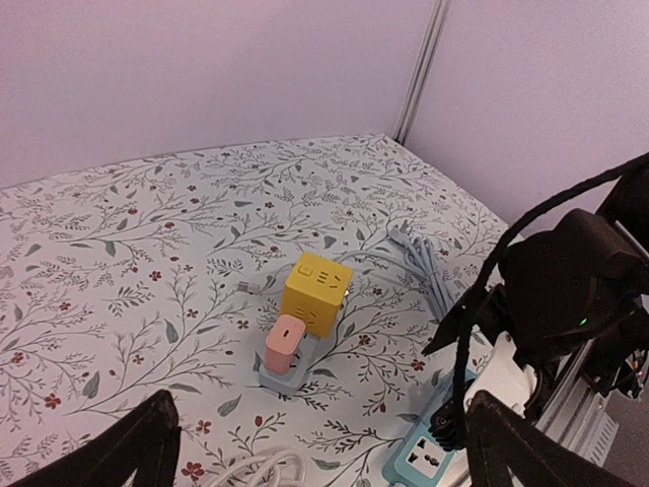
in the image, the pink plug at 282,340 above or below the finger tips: Above.
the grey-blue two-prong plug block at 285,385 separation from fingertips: 243 mm.
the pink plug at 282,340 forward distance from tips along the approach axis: 176 mm.
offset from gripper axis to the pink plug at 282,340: Left by 37 mm; down by 125 mm.
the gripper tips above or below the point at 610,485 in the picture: Above.
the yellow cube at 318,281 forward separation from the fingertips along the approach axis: 237 mm.
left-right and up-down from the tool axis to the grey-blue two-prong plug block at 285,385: Left by 36 mm; down by 175 mm.
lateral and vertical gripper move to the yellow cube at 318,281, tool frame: Left by 4 mm; down by 99 mm.
